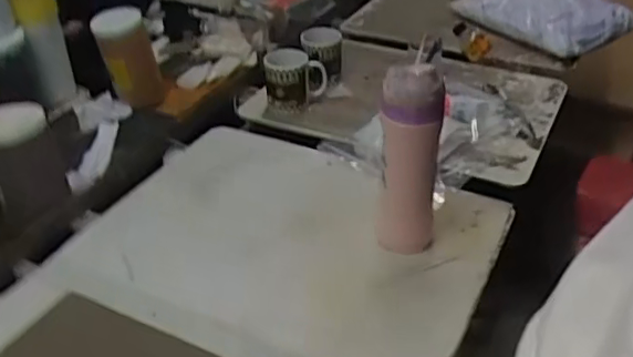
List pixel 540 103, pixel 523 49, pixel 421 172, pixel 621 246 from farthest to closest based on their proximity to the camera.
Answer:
pixel 523 49
pixel 540 103
pixel 421 172
pixel 621 246

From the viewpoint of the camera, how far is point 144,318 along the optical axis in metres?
0.793

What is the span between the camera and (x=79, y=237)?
92.5cm

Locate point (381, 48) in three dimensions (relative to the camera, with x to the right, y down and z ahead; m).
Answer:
(0.151, -0.303, 1.487)

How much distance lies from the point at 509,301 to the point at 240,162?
972 mm

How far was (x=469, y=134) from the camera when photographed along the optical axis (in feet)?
3.667

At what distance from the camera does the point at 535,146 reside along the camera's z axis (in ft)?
3.637

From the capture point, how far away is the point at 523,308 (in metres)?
1.720

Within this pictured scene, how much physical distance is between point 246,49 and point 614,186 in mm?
863

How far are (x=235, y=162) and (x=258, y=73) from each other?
38.0 cm

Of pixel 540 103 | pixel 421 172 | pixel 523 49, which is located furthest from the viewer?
pixel 523 49

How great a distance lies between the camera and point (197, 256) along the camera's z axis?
916 millimetres

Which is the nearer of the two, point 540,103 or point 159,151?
point 159,151

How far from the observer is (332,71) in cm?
125.1

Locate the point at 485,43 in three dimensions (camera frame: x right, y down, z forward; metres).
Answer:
(0.366, -0.292, 1.386)

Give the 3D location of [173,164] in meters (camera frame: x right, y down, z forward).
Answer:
(-0.240, -0.023, 1.069)

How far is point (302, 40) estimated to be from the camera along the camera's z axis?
1291 mm

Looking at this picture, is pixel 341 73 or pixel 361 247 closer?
pixel 361 247

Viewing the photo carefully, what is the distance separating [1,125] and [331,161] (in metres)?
0.503

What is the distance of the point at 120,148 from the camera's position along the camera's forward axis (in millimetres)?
1106

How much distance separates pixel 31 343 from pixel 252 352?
0.820 feet

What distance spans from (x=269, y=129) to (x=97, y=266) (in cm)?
43.9

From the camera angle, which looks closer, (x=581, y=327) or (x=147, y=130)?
(x=581, y=327)
